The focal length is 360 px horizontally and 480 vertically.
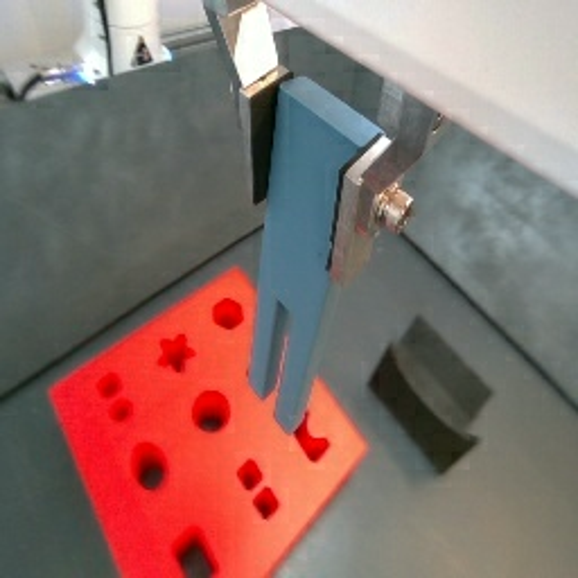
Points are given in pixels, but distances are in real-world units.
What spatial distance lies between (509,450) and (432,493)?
0.417ft

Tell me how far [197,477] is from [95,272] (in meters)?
0.228

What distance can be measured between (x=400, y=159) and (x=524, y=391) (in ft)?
1.725

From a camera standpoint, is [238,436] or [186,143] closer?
[238,436]

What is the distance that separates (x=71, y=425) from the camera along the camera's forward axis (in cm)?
33.0

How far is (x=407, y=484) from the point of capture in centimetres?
40.6

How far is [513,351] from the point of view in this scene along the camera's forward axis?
53.5 cm

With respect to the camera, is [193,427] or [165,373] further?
[165,373]

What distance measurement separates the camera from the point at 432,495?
405mm

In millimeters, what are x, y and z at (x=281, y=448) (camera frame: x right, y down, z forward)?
(-1, 117, 353)

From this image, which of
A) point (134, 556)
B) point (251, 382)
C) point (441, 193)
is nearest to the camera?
point (251, 382)

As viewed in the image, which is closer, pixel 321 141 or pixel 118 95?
pixel 321 141

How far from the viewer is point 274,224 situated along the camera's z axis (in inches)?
6.11

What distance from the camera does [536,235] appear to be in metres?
0.531

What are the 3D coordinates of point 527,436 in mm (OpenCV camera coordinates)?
(325, 145, 464)

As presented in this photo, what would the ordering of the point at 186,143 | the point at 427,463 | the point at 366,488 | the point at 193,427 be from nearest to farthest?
the point at 193,427
the point at 366,488
the point at 427,463
the point at 186,143

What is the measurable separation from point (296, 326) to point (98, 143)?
0.363 metres

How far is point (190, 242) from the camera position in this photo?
49.6 cm

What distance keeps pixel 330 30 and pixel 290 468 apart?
317mm

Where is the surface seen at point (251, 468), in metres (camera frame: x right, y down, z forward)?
(-0.030, 0.131, 0.349)

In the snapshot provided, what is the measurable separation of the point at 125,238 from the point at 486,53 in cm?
44.5

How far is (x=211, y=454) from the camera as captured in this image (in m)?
0.339

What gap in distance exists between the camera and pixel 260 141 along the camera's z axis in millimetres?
134
